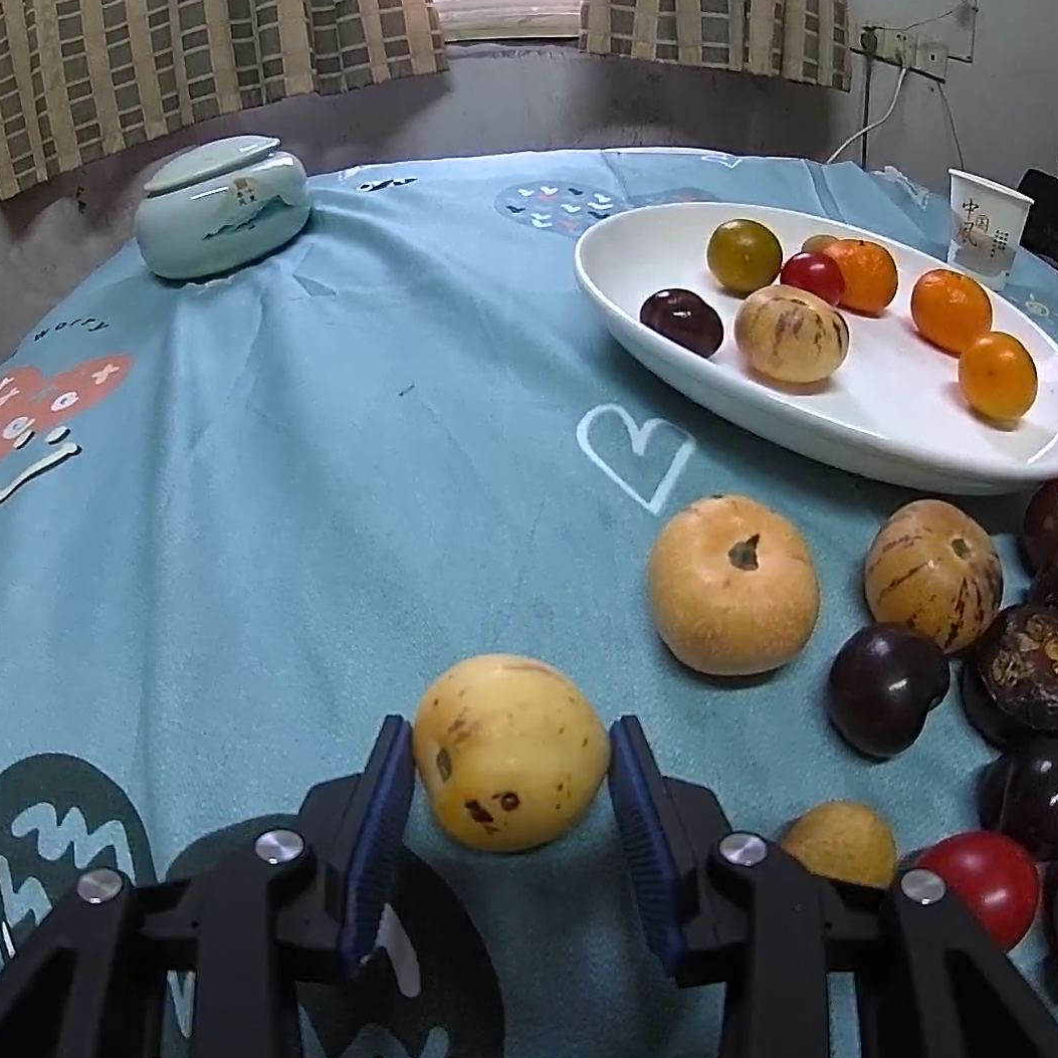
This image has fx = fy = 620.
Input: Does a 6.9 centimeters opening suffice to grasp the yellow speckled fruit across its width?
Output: Yes.
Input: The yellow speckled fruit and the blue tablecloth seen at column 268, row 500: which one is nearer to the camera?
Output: yellow speckled fruit
